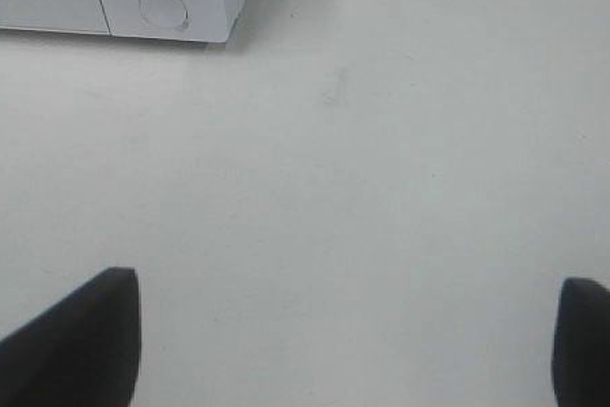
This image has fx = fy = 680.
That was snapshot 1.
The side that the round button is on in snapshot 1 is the left.
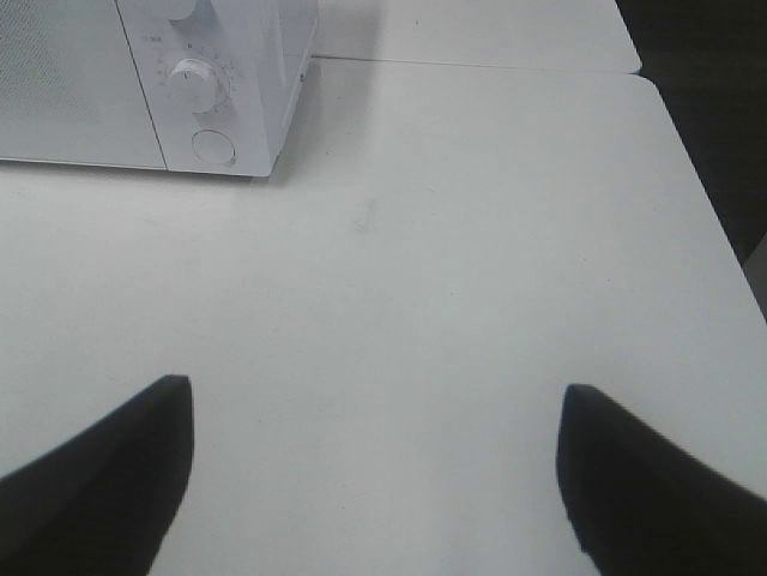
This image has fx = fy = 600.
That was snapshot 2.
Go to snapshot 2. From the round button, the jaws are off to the right as seen in the photo.
